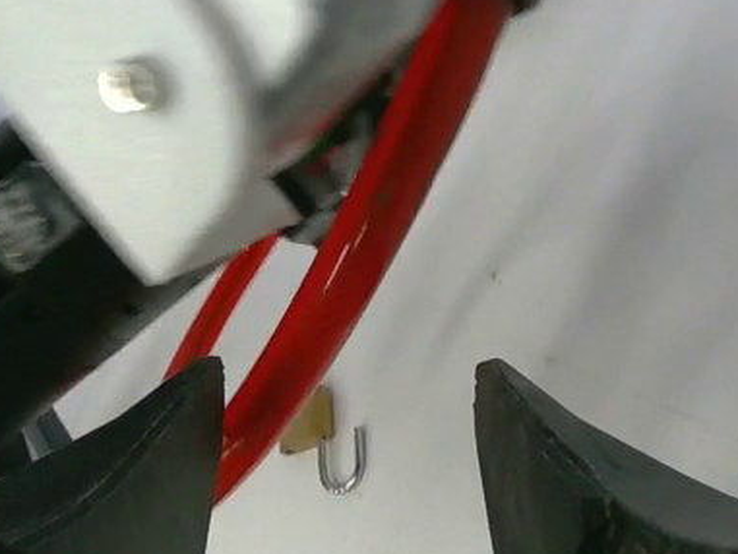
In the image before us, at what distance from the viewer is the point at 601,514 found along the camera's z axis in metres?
0.07

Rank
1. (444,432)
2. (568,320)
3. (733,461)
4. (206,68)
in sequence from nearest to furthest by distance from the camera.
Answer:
(206,68) → (733,461) → (568,320) → (444,432)

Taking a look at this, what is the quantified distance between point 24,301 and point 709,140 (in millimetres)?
292

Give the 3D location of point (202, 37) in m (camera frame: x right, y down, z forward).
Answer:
(-0.015, -0.021, 0.066)

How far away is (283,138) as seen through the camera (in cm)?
8.1

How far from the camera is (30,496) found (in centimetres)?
7.8

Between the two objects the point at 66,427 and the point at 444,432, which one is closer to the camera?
the point at 444,432

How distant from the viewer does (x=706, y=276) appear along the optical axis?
1.011 ft

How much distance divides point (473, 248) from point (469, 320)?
0.138 feet

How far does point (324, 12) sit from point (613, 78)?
35.3 centimetres

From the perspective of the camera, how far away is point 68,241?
0.14 m

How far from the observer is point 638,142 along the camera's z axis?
0.36 metres

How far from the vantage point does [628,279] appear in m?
0.33

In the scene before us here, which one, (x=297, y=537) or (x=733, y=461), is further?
(x=297, y=537)

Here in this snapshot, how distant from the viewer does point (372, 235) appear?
11.8 centimetres

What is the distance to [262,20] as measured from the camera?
0.07 m

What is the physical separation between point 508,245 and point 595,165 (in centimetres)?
5.8

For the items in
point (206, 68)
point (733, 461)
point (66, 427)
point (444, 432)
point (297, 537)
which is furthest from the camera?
point (66, 427)

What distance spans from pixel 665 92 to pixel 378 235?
0.29m

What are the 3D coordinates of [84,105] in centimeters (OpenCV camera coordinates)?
(-2.9, -1.7, 7.6)

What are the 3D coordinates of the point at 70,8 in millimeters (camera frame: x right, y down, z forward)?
(-28, -26, 71)

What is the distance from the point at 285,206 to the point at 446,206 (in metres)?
0.32

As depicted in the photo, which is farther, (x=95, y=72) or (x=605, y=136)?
(x=605, y=136)
